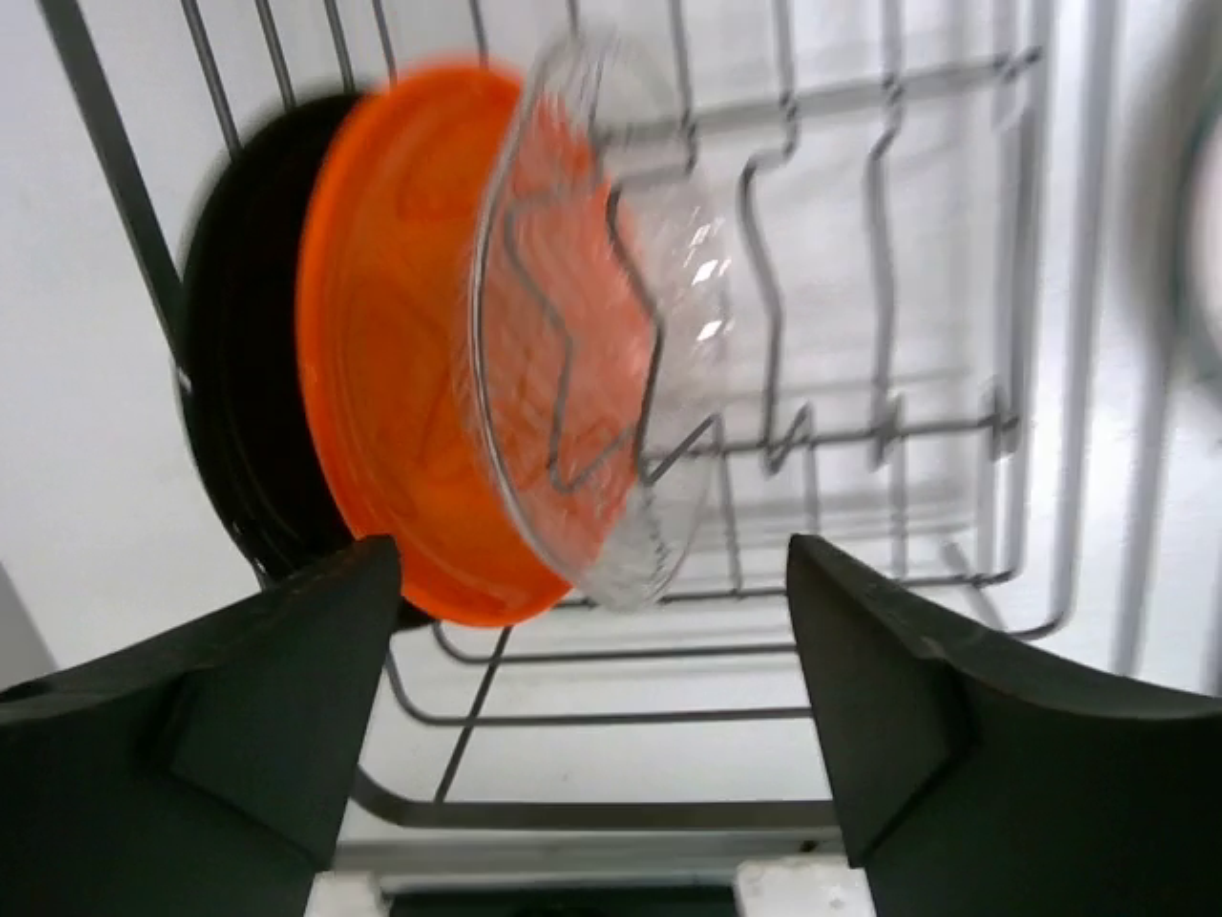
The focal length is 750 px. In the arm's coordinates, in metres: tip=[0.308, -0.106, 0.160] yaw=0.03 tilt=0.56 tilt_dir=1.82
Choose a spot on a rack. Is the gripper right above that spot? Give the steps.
Rack: pixel (787, 430)
Going straight down, the gripper lands at: (654, 386)
Gap right in the image ≈ 0.051 m
Gap up in the image ≈ -0.017 m
Image right, in the arm's axes = (cos(yaw), sin(yaw)) = (cos(0.03), sin(0.03)) = (1.000, 0.030)
Image up, in the arm's axes = (-sin(yaw), cos(yaw)) = (-0.030, 1.000)
Move = gap right · image right + gap up · image up = 0.051 · (1.000, 0.030) + (-0.017) · (-0.030, 1.000) = (0.052, -0.015) m
Target = tip + move = (0.308, -0.106) + (0.052, -0.015) = (0.360, -0.121) m
Length of the move = √(0.052² + (-0.015)²) = 0.054 m
Lined up (within 0.02 m)? 0.054 ≥ 0.02, so no
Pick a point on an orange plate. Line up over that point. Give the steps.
Orange plate: pixel (409, 163)
Going straight down, the gripper lands at: (654, 386)
Gap right in the image ≈ -0.048 m
Gap up in the image ≈ 0.075 m
Image right, in the arm's axes = (cos(yaw), sin(yaw)) = (cos(0.03), sin(0.03)) = (1.000, 0.030)
Image up, in the arm's axes = (-sin(yaw), cos(yaw)) = (-0.030, 1.000)
Move = gap right · image right + gap up · image up = -0.048 · (1.000, 0.030) + 0.075 · (-0.030, 1.000) = (-0.050, 0.074) m
Target = tip + move = (0.308, -0.106) + (-0.050, 0.074) = (0.258, -0.032) m
Length of the move = √((-0.050)² + 0.074²) = 0.089 m
Already lined up (within 0.02 m)? 0.089 ≥ 0.02, so no
